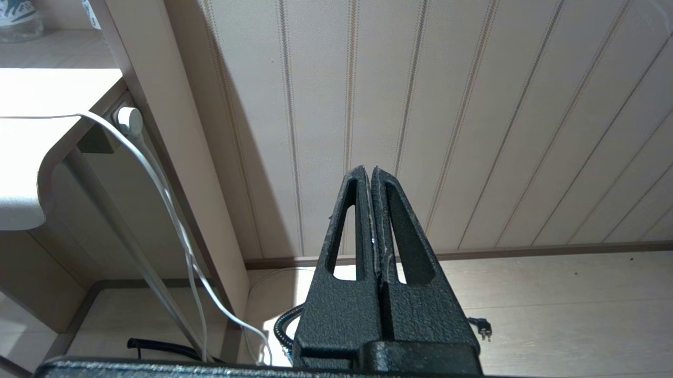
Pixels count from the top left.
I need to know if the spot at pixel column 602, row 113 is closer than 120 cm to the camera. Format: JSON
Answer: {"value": true}
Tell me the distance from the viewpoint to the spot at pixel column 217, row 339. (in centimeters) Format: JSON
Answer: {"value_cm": 90.2}
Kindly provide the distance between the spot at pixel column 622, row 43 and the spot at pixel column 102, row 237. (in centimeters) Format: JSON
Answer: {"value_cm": 120.4}
